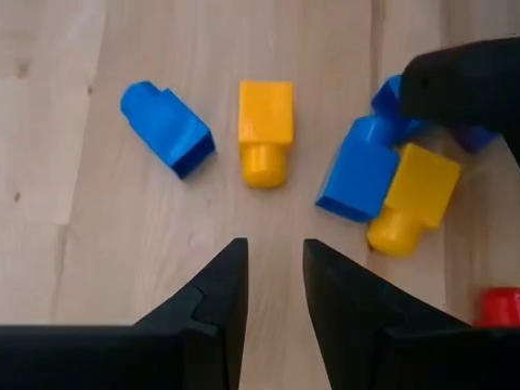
Question: If the yellow block near (265, 133) and the blue block near (168, 129) swapped places, would the yellow block near (265, 133) end up farther right in the picture?
Answer: no

Question: If you extend the line from the blue block near (168, 129) through the yellow block near (265, 133) beyond the yellow block near (265, 133), does it keep heading left or right horizontally?
Answer: right

